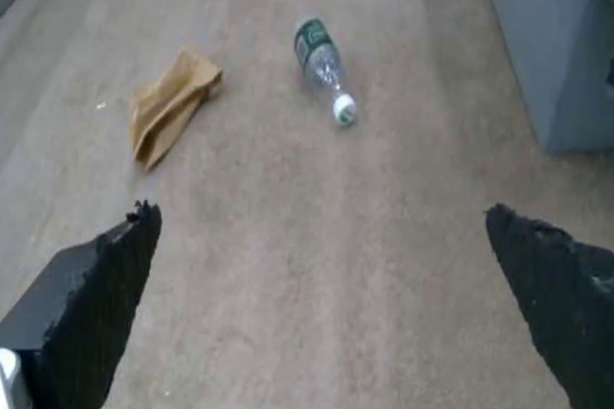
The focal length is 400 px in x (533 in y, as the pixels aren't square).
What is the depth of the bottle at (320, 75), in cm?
61.1
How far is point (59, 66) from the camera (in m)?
0.899
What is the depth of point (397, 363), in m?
0.420
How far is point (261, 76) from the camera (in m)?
0.717
